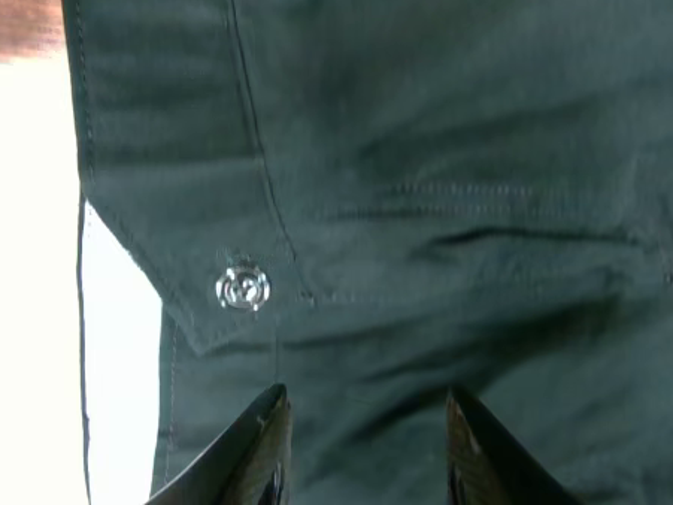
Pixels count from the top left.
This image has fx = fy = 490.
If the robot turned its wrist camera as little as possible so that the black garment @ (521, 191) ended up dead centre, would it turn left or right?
right
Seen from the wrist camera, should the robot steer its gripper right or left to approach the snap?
left
